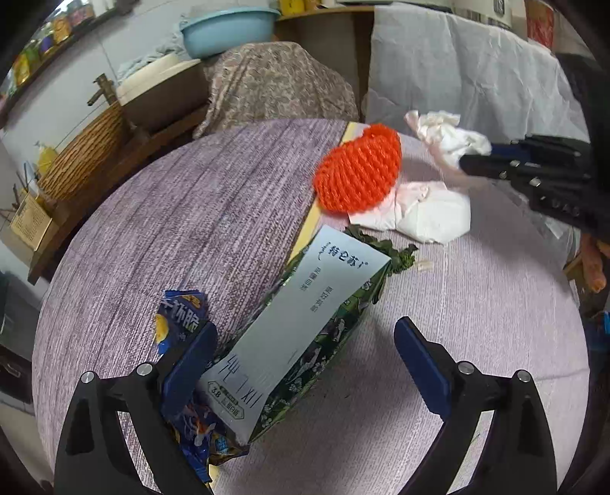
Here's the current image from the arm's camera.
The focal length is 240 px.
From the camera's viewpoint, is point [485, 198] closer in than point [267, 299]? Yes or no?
No.

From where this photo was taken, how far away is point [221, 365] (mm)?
100 millimeters.

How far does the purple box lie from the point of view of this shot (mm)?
No purple box in view, so I can't say.

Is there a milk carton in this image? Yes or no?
Yes.

